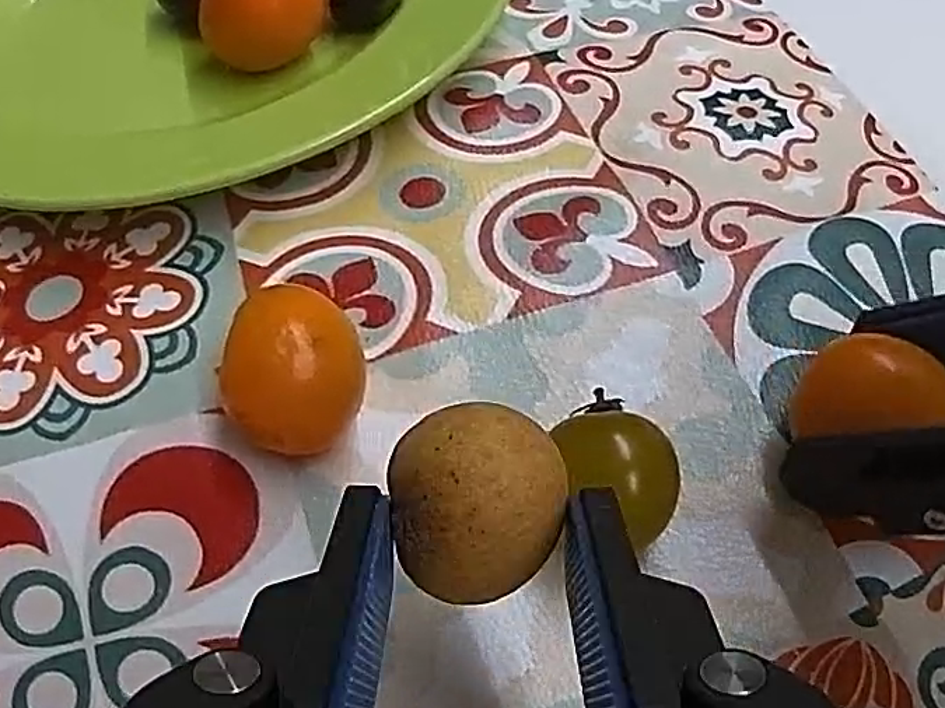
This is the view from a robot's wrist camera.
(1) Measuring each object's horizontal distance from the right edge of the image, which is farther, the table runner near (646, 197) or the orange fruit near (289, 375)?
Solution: The orange fruit.
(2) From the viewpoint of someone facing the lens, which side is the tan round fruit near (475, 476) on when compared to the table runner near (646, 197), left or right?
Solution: Right.
